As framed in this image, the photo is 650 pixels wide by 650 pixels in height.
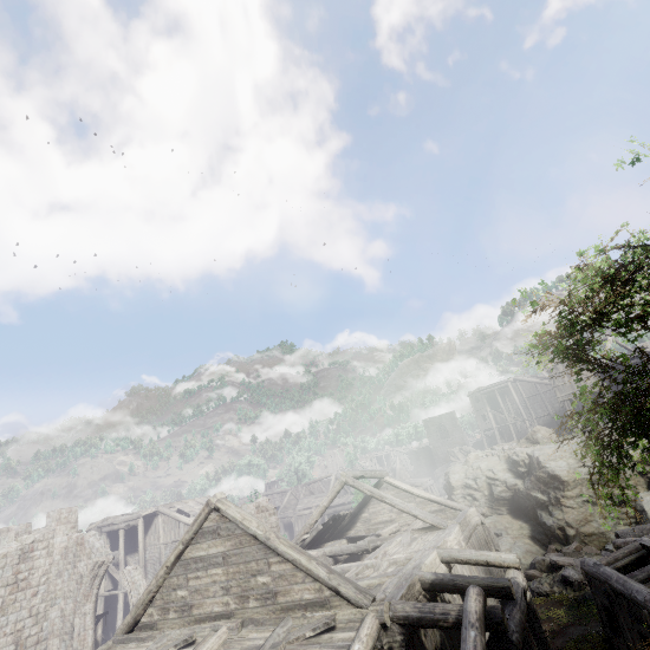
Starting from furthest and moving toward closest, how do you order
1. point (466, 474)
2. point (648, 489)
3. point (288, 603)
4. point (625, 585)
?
point (466, 474) → point (648, 489) → point (625, 585) → point (288, 603)

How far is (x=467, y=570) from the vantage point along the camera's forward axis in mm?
14757

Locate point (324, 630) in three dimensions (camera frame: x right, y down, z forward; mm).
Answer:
(-8, 7037, 8784)

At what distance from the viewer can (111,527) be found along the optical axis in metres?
35.2

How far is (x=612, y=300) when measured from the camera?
12.5ft

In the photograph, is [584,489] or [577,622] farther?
[584,489]

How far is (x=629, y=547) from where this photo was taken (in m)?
13.9

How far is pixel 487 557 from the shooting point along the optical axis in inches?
462

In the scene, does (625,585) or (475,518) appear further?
(475,518)

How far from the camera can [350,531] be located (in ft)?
75.1

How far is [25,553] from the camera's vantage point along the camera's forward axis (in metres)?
23.0

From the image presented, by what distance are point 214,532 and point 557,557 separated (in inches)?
774

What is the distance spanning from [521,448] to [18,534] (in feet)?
123

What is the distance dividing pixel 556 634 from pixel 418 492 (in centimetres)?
792

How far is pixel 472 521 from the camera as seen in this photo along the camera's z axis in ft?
60.7

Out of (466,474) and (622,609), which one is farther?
(466,474)

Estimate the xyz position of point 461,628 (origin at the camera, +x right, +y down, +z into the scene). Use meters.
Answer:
(2.60, 5.80, 7.27)

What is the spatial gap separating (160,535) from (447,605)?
35.2 metres

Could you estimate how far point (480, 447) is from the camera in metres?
63.7

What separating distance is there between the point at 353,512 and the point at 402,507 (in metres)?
6.52

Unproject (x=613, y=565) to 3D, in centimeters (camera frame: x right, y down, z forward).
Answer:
(1039, 872, 1368)

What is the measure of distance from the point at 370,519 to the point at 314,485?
4399 centimetres

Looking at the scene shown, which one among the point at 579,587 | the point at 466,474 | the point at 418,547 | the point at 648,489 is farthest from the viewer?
the point at 466,474
